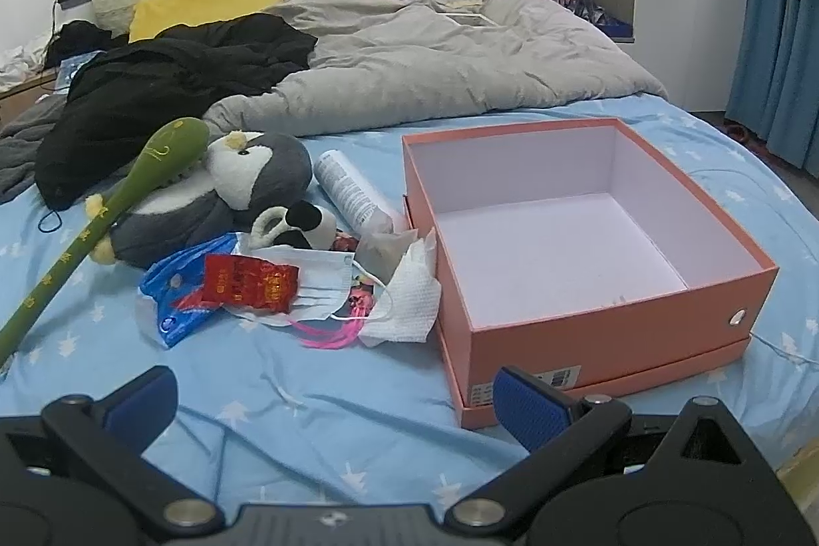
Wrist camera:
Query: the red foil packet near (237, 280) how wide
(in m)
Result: About 0.054 metres, judging by the image.
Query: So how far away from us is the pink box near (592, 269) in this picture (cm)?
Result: It's about 52.2 centimetres away.
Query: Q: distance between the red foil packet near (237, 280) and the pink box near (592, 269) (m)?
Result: Around 0.407 metres.
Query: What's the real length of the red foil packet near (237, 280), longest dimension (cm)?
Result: 10.0 centimetres, roughly.
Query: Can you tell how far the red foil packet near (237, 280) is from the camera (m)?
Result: It's roughly 0.531 metres from the lens.
